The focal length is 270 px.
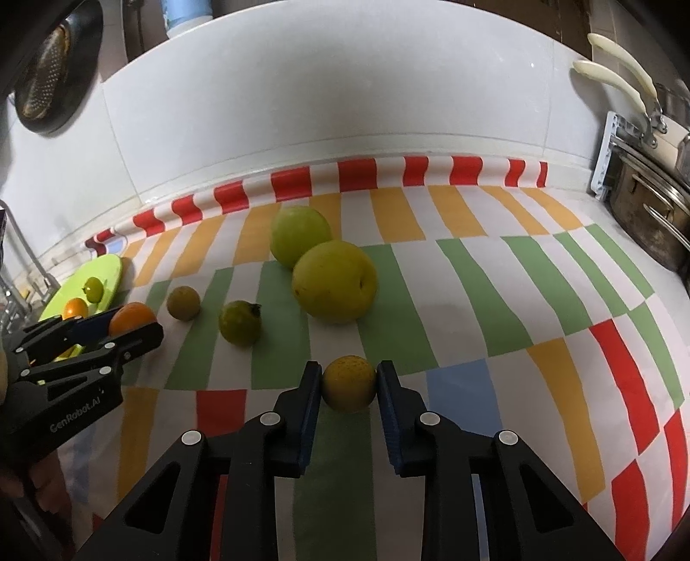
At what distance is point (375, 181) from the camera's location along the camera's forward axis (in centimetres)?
28.4

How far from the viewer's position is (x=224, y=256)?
0.232 meters

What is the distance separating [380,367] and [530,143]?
1.250 feet

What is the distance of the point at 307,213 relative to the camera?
18.9 cm

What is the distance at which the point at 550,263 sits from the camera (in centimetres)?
18.9

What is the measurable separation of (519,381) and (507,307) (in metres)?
0.058

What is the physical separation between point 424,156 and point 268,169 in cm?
17.9

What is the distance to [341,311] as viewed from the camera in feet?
0.481

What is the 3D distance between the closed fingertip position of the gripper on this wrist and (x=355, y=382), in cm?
2.3

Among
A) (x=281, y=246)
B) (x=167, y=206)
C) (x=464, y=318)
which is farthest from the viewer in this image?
(x=167, y=206)

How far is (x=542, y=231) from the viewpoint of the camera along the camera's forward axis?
22.1 cm

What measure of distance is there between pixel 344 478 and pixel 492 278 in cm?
17.0

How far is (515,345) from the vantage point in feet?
0.470

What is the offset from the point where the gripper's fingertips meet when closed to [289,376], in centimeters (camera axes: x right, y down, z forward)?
(-3.5, 0.9, 1.6)

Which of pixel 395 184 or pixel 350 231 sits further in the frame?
pixel 395 184

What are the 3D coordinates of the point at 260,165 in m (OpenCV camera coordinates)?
(-0.104, -0.155, 0.274)

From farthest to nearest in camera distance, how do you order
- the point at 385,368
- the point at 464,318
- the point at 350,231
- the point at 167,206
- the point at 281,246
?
the point at 167,206
the point at 350,231
the point at 281,246
the point at 464,318
the point at 385,368

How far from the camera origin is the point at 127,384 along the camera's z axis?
0.141 m

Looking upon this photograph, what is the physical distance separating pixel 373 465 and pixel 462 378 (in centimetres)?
6.8

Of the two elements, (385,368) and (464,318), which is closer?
(385,368)

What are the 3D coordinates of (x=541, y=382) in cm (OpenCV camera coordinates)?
(11.6, 5.1, 12.3)

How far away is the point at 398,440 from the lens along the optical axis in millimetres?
69

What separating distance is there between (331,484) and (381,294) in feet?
0.404

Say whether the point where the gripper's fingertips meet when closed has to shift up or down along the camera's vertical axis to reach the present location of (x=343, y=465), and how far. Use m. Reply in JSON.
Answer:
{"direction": "down", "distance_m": 0.044}

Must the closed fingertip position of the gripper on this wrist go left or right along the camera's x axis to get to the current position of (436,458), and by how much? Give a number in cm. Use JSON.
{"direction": "right", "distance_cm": 2.2}

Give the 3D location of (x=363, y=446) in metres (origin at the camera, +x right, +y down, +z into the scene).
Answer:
(0.007, 0.073, 0.116)
